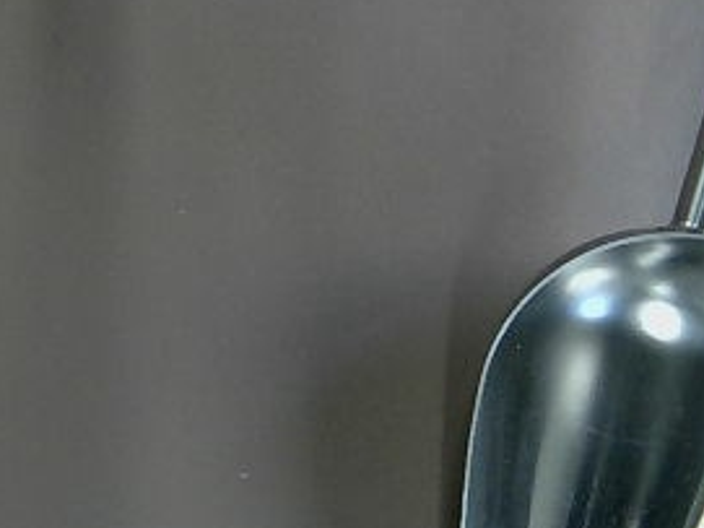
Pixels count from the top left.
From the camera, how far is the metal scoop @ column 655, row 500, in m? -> I'd estimate 0.335 m.
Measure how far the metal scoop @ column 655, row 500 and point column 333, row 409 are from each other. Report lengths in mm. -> I'd say 90 mm.
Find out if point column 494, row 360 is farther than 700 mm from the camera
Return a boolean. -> False
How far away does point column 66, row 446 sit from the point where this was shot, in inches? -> Somewhere near 13.5 in.
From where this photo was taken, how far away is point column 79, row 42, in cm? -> It's 34.5 cm away.
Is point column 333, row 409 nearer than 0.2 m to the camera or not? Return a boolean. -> False
